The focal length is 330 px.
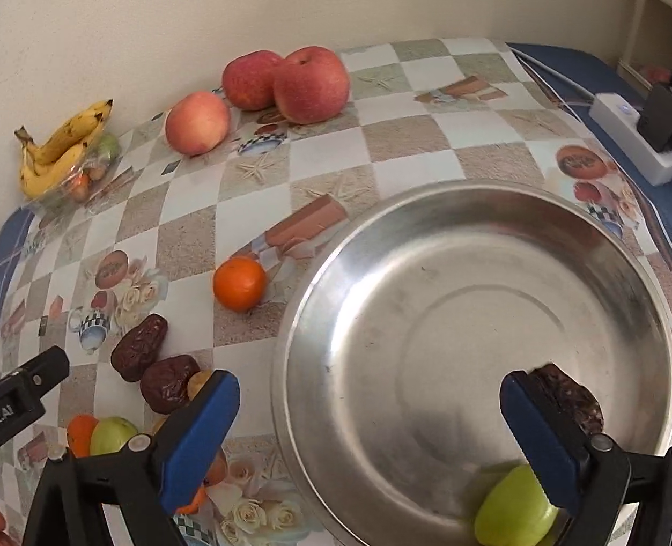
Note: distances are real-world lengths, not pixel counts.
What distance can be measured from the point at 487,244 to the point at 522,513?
0.528 ft

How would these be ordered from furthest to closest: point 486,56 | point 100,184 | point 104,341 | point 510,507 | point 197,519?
point 100,184, point 486,56, point 104,341, point 197,519, point 510,507

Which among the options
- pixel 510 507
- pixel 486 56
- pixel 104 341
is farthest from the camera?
pixel 486 56

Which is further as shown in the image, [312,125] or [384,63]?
[384,63]

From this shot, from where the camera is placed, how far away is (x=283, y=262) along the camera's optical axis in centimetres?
22.6

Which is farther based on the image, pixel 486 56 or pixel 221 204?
pixel 486 56

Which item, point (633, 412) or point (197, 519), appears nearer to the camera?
point (633, 412)

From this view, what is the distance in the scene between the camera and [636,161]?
0.206 meters

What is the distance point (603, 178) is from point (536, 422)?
23.6 cm

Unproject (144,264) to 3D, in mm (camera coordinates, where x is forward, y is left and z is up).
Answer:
(259, 172, 8)

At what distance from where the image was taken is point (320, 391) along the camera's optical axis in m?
0.170

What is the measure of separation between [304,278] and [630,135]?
33.0cm

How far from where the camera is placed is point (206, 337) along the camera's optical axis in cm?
21.4

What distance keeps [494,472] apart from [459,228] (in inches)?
5.90

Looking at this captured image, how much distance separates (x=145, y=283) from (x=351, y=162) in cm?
20.0

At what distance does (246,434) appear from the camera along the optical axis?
176mm

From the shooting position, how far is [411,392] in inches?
6.69

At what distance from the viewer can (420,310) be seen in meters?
0.191

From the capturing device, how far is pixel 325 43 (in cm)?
35.9

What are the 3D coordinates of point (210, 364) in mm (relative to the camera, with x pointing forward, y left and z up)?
(203, 85, -60)

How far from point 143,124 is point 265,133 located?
0.259 metres

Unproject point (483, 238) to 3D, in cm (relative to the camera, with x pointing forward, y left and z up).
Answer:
(19.8, -9.5, 2.3)

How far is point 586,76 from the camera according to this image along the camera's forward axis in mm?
286
